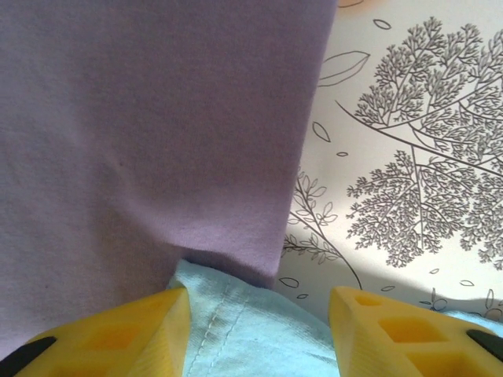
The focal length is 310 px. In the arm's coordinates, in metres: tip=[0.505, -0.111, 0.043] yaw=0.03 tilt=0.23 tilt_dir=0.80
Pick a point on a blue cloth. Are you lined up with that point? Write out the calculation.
Blue cloth: at (248, 331)
Spot straight below the gripper: (260, 300)
Error right in the image ≈ -0.003 m
Error up in the image ≈ -0.009 m
Image right, in the arm's axes = (cos(yaw), sin(yaw)) = (cos(0.03), sin(0.03)) = (1.000, 0.030)
Image up, in the arm's axes = (-sin(yaw), cos(yaw)) = (-0.030, 1.000)
Move = error right * image right + error up * image up = -0.003 * (1.000, 0.030) + (-0.009) * (-0.030, 1.000) = (-0.003, -0.009) m
Target = tip + move = (0.505, -0.111) + (-0.003, -0.009) = (0.502, -0.120) m
Length of the move = sqrt((-0.003)^2 + (-0.009)^2) = 0.009 m
Lined up (within 0.02 m)? 0.009 < 0.02, so yes
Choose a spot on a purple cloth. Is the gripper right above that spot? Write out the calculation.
Purple cloth: at (154, 114)
Spot straight below the gripper: (260, 300)
Error right in the image ≈ -0.025 m
Error up in the image ≈ 0.057 m
Image right, in the arm's axes = (cos(yaw), sin(yaw)) = (cos(0.03), sin(0.03)) = (1.000, 0.030)
Image up, in the arm's axes = (-sin(yaw), cos(yaw)) = (-0.030, 1.000)
Move = error right * image right + error up * image up = -0.025 * (1.000, 0.030) + 0.057 * (-0.030, 1.000) = (-0.027, 0.056) m
Target = tip + move = (0.505, -0.111) + (-0.027, 0.056) = (0.478, -0.055) m
Length of the move = sqrt((-0.027)^2 + 0.056^2) = 0.062 m
Lined up (within 0.02 m)? 0.062 >= 0.02, so no
